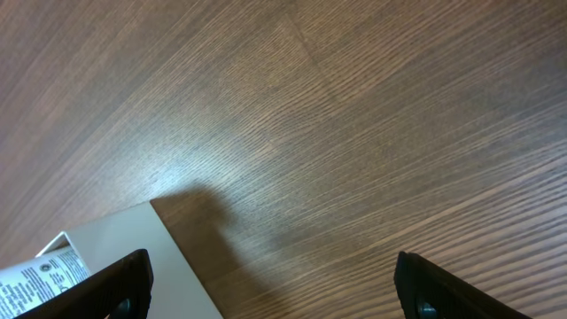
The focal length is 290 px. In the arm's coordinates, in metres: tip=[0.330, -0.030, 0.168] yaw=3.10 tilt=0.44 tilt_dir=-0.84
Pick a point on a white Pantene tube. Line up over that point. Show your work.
White Pantene tube: pixel (34, 280)
Where the gripper would land: (342, 174)
Gap right in the picture ≈ -0.238 m
Gap up in the picture ≈ -0.086 m
Picture right, in the arm's axes = (cos(yaw), sin(yaw)) = (cos(3.10), sin(3.10)) = (-0.999, 0.042)
Picture up, in the arm's axes = (-sin(yaw), cos(yaw)) = (-0.042, -0.999)
Move = gap right · picture right + gap up · picture up = -0.238 · (-0.999, 0.042) + (-0.086) · (-0.042, -0.999) = (0.241, 0.076) m
Goal = tip + move = (0.330, -0.030) + (0.241, 0.076) = (0.571, 0.046) m
Distance to move = √(0.241² + 0.076²) = 0.253 m
Lined up to begin with (within 0.02 m)? 0.253 ≥ 0.02, so no
